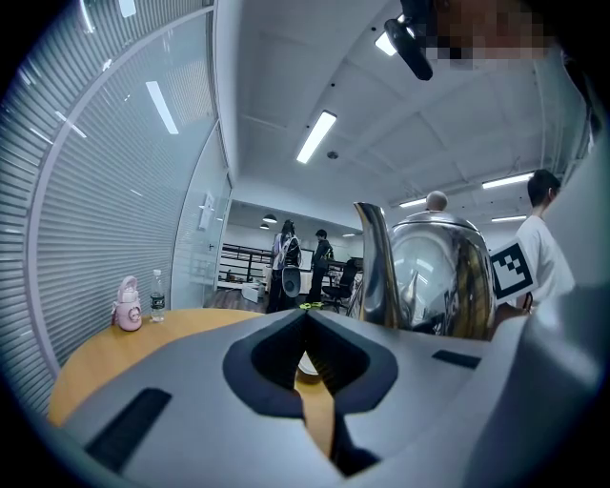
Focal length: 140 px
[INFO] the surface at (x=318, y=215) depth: 13 ft
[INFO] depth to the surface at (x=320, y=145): 10 ft
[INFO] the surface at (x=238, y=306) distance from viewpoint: 8 ft
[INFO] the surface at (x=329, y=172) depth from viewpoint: 13 ft
